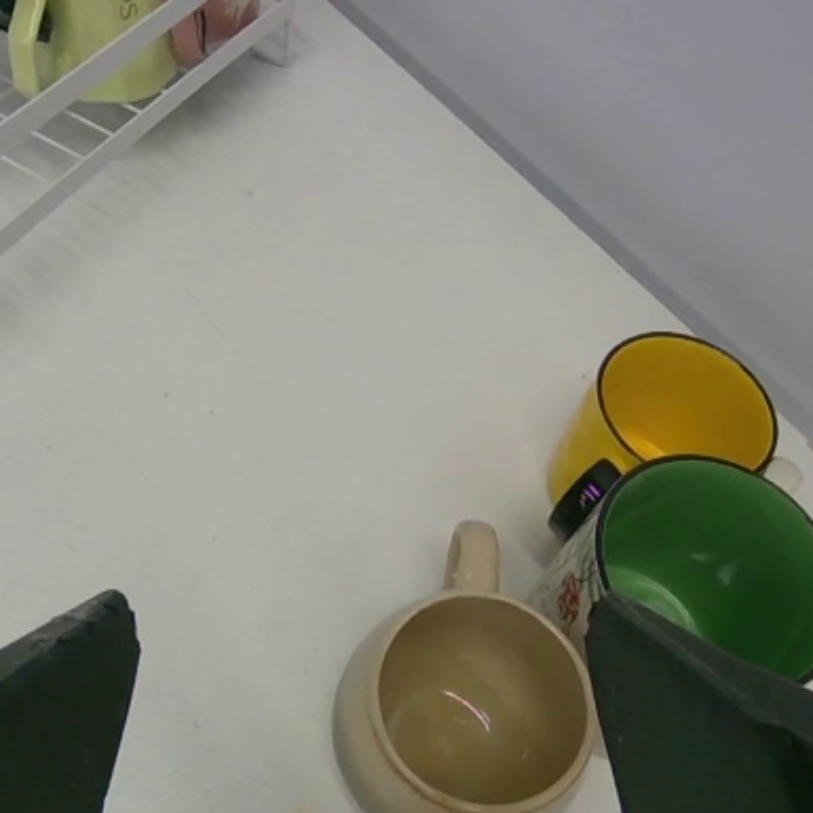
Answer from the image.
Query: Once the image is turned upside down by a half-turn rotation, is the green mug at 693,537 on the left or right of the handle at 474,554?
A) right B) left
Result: B
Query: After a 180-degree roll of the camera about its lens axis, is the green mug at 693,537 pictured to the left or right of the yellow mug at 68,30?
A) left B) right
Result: A
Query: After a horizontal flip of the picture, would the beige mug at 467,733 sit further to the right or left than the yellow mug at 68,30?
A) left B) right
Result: A
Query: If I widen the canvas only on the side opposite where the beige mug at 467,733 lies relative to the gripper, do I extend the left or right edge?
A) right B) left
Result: B
